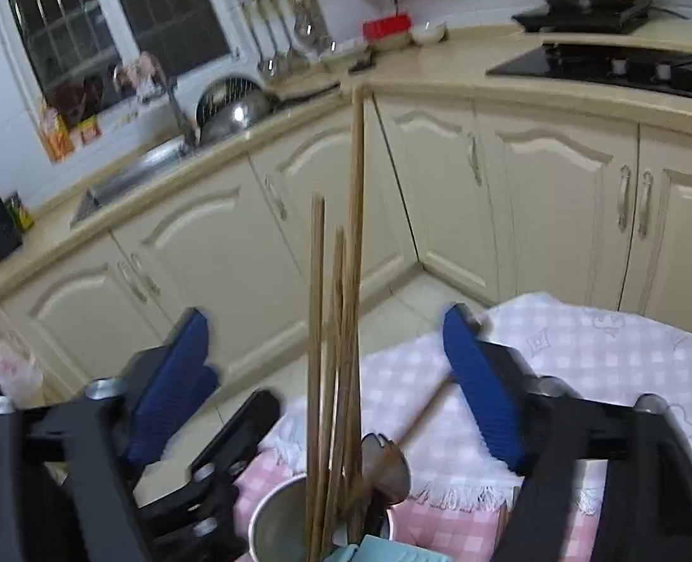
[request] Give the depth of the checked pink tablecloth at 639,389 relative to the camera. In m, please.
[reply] Its depth is about 0.26 metres.
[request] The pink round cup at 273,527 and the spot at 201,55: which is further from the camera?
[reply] It's the spot at 201,55.
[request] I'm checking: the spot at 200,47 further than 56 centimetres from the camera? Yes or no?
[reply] Yes.
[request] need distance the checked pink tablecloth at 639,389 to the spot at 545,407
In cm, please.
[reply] Around 28 centimetres.
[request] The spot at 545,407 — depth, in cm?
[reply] It's roughly 8 centimetres from the lens.
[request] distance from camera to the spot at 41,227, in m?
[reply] Roughly 1.05 metres.
